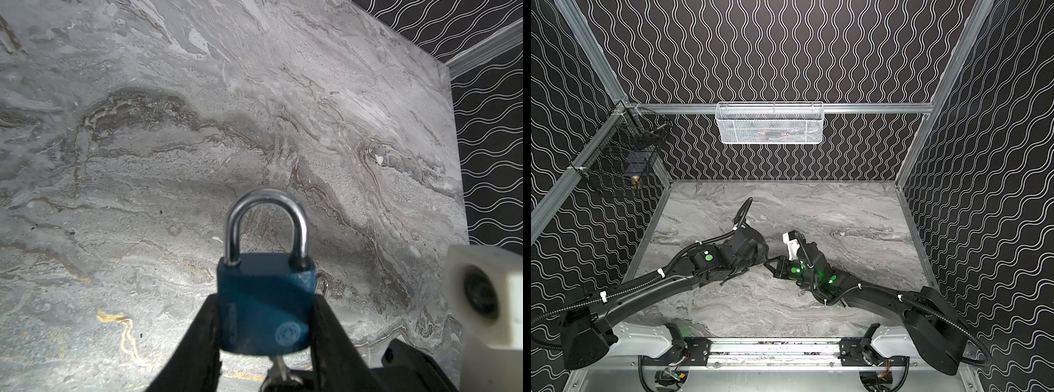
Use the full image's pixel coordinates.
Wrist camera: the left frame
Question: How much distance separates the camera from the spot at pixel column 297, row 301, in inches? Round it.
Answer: Maybe 3 in.

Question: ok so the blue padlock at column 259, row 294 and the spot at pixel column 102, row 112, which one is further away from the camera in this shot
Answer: The spot at pixel column 102, row 112, I'd say.

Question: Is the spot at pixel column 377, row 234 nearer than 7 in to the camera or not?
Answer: No.

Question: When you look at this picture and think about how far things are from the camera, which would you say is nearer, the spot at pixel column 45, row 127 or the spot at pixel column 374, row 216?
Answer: The spot at pixel column 45, row 127 sits closer.

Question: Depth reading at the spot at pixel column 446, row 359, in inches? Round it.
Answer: The camera is 16 in from the spot at pixel column 446, row 359.

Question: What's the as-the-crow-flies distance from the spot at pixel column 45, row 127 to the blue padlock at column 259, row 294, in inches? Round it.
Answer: That's roughly 10 in.

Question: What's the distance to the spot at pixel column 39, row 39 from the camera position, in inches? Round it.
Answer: About 9 in from the camera.

